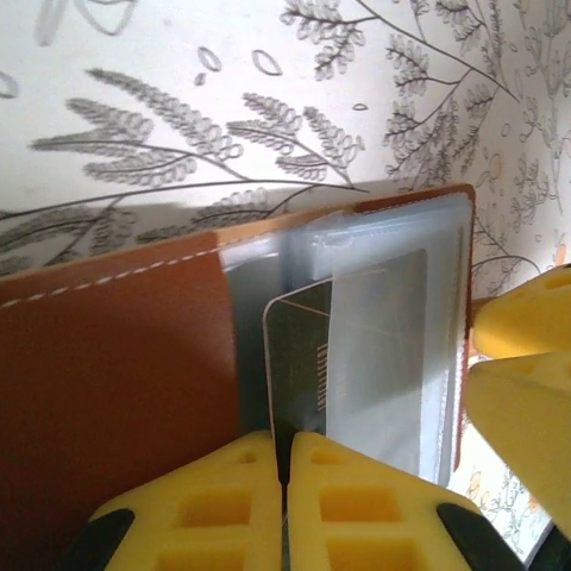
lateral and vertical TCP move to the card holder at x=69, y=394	left by 30 mm; up by 30 mm
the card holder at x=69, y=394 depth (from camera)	64 mm
